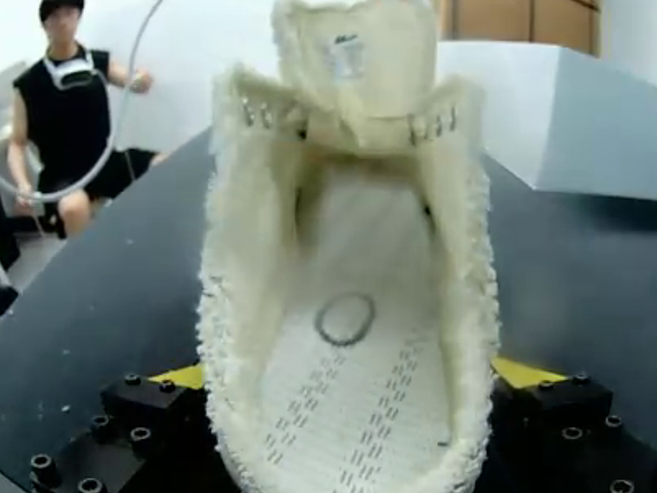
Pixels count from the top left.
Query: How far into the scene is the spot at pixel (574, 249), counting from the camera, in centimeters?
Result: About 19.7 centimeters.
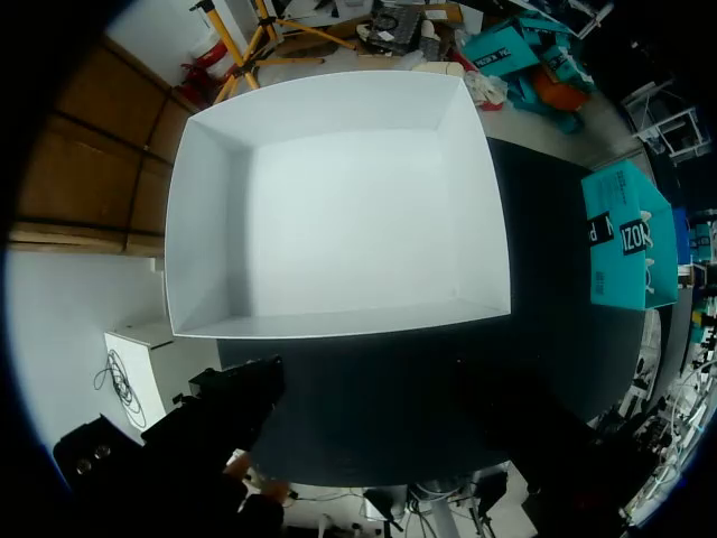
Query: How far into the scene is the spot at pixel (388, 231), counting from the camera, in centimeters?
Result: About 34.2 centimeters.
